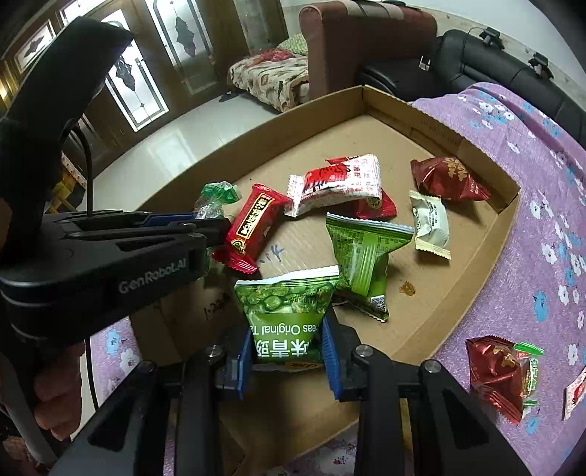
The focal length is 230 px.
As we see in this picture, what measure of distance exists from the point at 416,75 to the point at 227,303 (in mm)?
1351

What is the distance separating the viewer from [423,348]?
0.321ft

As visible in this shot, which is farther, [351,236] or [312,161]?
[312,161]

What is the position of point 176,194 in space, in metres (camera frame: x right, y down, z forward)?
(-0.100, -0.038, 0.178)

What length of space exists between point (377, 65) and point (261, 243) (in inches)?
49.76

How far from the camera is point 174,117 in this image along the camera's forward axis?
2252mm

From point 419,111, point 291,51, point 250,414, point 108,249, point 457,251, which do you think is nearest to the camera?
point 108,249

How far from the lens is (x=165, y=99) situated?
2.059 metres

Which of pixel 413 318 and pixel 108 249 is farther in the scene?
pixel 413 318

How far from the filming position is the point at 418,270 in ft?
0.465

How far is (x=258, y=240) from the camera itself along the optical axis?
0.502 ft

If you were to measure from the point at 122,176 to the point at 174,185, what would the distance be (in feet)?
7.949

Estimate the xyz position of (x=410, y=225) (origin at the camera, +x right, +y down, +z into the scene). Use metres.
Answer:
(0.089, -0.010, 0.159)

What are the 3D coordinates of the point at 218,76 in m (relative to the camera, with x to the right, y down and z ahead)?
(-0.887, -1.969, 2.193)

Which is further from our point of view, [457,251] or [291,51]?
[291,51]

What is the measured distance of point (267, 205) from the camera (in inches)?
6.21

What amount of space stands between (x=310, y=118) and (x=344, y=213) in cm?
11.2

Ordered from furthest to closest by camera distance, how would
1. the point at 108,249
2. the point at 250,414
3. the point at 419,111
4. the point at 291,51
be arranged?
the point at 291,51 > the point at 419,111 > the point at 250,414 > the point at 108,249

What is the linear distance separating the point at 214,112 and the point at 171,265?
2.526 m

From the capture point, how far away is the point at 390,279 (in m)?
0.142

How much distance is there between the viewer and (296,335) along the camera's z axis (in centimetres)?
8.9

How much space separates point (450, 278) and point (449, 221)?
0.050 metres

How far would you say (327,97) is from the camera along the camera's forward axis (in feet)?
0.668
